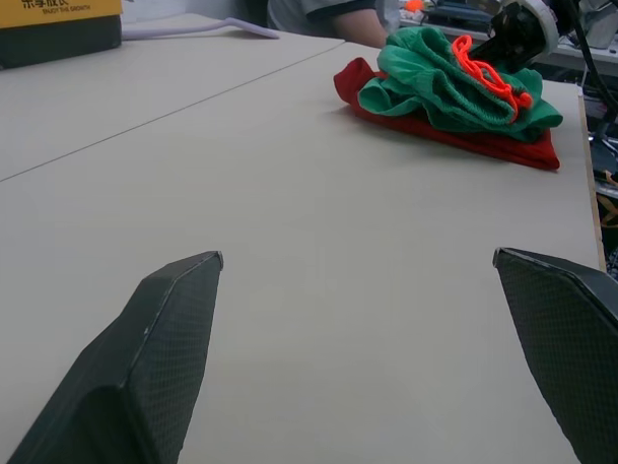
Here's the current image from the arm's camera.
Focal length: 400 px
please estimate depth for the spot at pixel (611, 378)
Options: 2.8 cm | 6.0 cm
6.0 cm
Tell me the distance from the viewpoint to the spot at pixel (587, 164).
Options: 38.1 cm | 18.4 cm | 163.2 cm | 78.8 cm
38.1 cm
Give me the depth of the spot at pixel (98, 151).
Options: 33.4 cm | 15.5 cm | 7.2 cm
33.4 cm
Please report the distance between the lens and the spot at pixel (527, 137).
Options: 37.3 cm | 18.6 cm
37.3 cm
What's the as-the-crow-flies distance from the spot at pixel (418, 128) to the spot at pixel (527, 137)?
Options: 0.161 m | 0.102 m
0.102 m
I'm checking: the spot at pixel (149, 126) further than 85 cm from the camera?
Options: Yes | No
No
